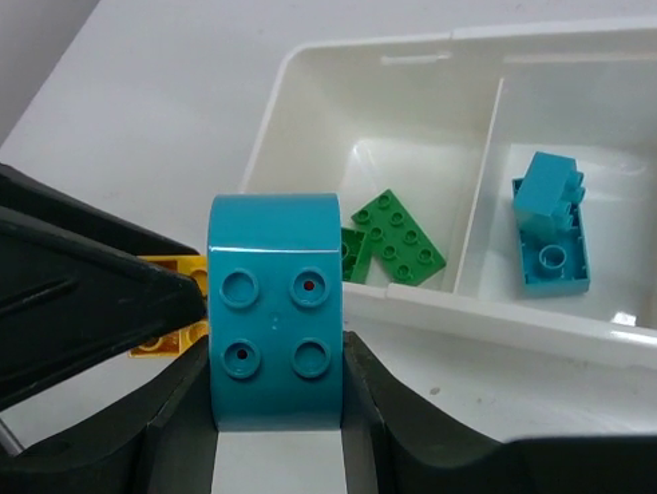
<question>How far from the camera would you say pixel (284,313) is? Tell me briefly.</question>
<answer>120 millimetres or so.</answer>
<question>Could you estimate how far pixel (629,146) is from the camera? Tell me briefly.</question>
<answer>About 308 millimetres.</answer>
<question>Estimate how far from the lens pixel (304,430) is. Tell me briefly.</question>
<answer>The camera is 127 millimetres from pixel (304,430).</answer>
<question>Verify: pixel (570,252) has smaller depth from the camera than pixel (584,454).</question>
<answer>No</answer>
<question>What's the distance to pixel (526,275) from the camera position? Tell me briefly.</question>
<answer>About 286 millimetres from the camera.</answer>
<question>how far between pixel (584,454) and pixel (570,252)
Tell me briefly.</question>
<answer>About 272 millimetres apart.</answer>
<question>how far away is pixel (304,430) from pixel (384,86)
Tell me briefly.</question>
<answer>Just about 245 millimetres.</answer>
